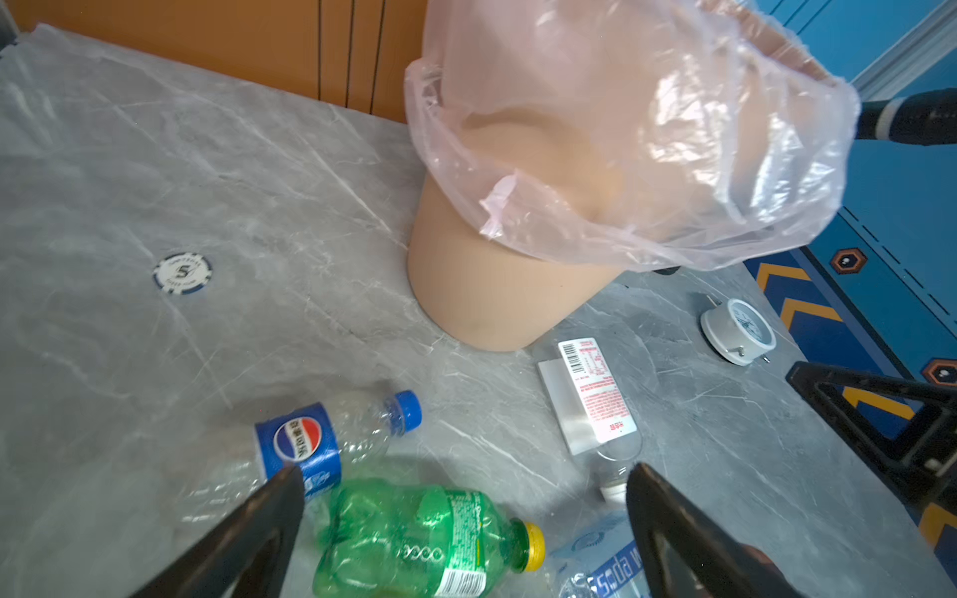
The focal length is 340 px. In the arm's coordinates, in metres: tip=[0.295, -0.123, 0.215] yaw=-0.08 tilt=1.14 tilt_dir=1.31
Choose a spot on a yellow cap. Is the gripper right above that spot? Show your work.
Yellow cap: at (536, 538)
Where the gripper would land: (381, 526)
Gap right in the picture ≈ 0.122 m
Gap up in the picture ≈ -0.003 m
Picture right, in the arm's axes = (cos(yaw), sin(yaw)) = (cos(-0.08), sin(-0.08)) = (0.997, -0.080)
Picture up, in the arm's axes = (-sin(yaw), cos(yaw)) = (0.080, 0.997)
Move = gap right × picture right + gap up × picture up = 0.122 × (0.997, -0.080) + (-0.003) × (0.080, 0.997) = (0.121, -0.013) m
Target = tip + move = (0.295, -0.123) + (0.121, -0.013) = (0.416, -0.136) m
Length of the move = √(0.121² + (-0.013)²) = 0.122 m
Lined up (within 0.02 m)? 0.122 ≥ 0.02, so no
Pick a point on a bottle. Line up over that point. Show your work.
Bottle: at (410, 540)
Where the gripper would land: (381, 526)
Gap right in the picture ≈ 0.019 m
Gap up in the picture ≈ -0.007 m
Picture right, in the arm's axes = (cos(yaw), sin(yaw)) = (cos(-0.08), sin(-0.08)) = (0.997, -0.080)
Picture up, in the arm's axes = (-sin(yaw), cos(yaw)) = (0.080, 0.997)
Move = gap right × picture right + gap up × picture up = 0.019 × (0.997, -0.080) + (-0.007) × (0.080, 0.997) = (0.018, -0.008) m
Target = tip + move = (0.295, -0.123) + (0.018, -0.008) = (0.313, -0.131) m
Length of the move = √(0.018² + (-0.008)²) = 0.01970 m
Lined up before the move (within 0.02 m)? 0.01970 < 0.02, so yes
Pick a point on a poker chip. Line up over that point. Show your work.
Poker chip: at (181, 272)
Where the gripper would land: (381, 526)
Gap right in the picture ≈ -0.185 m
Gap up in the picture ≈ 0.174 m
Picture right, in the arm's axes = (cos(yaw), sin(yaw)) = (cos(-0.08), sin(-0.08)) = (0.997, -0.080)
Picture up, in the arm's axes = (-sin(yaw), cos(yaw)) = (0.080, 0.997)
Move = gap right × picture right + gap up × picture up = -0.185 × (0.997, -0.080) + 0.174 × (0.080, 0.997) = (-0.171, 0.188) m
Target = tip + move = (0.295, -0.123) + (-0.171, 0.188) = (0.124, 0.065) m
Length of the move = √((-0.171)² + 0.188²) = 0.254 m
Lined up before the move (within 0.02 m)? 0.254 ≥ 0.02, so no
